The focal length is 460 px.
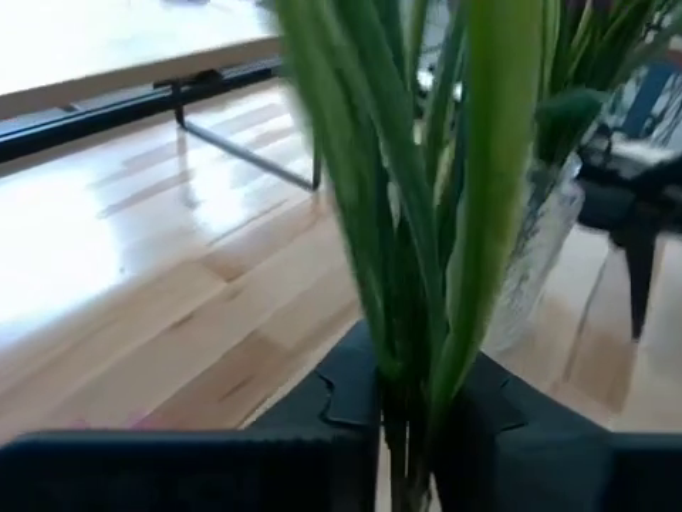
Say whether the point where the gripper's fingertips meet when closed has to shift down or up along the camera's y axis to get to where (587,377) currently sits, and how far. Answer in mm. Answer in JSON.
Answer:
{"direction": "down", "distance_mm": 64}

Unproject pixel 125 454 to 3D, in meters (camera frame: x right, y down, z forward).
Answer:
(-0.016, 0.015, 0.035)

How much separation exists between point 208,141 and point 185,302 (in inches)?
10.09

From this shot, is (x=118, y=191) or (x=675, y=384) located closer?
(x=675, y=384)

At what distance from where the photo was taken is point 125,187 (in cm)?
43.0

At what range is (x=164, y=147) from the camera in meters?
0.498

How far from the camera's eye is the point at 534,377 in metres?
0.304

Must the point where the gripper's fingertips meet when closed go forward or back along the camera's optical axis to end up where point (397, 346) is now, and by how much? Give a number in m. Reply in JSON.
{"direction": "back", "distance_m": 0.029}

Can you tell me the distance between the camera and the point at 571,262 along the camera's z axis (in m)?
0.412

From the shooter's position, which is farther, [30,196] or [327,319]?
[30,196]

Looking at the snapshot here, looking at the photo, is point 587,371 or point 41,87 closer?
point 41,87

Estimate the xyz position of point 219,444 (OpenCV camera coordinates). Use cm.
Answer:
(-0.9, 1.4, 3.5)

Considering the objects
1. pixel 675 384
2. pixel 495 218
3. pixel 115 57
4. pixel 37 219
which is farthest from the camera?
pixel 37 219

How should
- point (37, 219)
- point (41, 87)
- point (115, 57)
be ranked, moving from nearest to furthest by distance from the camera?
point (41, 87) < point (115, 57) < point (37, 219)

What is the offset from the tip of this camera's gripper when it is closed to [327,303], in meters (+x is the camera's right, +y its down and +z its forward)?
(-0.025, 0.015, 0.231)

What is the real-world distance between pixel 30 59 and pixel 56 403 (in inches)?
7.23

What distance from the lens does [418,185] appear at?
7.2cm

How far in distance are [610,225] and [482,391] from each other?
30.2cm

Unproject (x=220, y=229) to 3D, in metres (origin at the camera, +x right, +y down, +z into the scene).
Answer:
(-0.101, -0.022, 0.395)

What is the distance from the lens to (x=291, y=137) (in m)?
0.547

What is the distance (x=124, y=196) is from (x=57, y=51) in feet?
0.582

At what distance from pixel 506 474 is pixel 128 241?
0.371 m

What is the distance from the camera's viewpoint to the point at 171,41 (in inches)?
11.42

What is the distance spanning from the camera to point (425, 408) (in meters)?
0.080

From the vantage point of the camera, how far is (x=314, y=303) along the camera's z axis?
0.339m

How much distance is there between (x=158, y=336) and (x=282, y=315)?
0.081 m

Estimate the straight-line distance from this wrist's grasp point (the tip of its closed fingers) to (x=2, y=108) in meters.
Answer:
0.218
